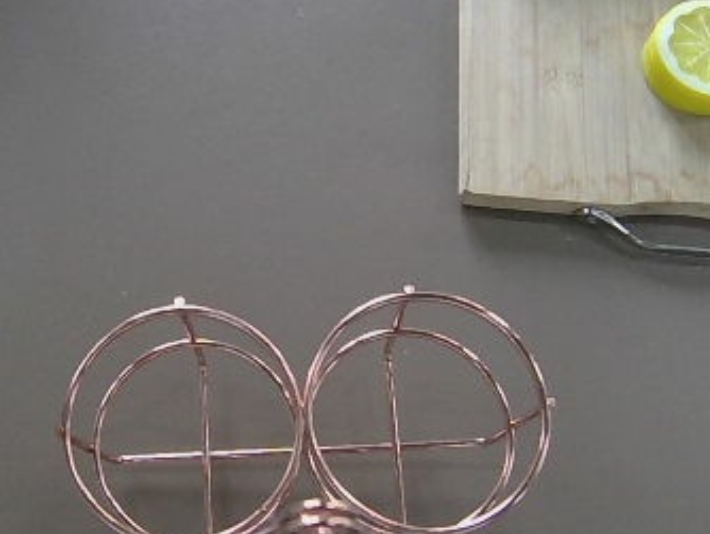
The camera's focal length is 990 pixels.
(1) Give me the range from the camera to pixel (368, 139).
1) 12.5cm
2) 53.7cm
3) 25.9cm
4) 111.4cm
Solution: 2)
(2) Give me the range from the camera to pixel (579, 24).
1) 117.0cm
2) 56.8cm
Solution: 2)
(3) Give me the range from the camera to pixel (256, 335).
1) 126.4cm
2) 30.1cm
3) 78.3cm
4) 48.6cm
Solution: 4)
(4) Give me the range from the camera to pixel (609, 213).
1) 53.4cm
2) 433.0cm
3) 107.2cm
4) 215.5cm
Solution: 1)
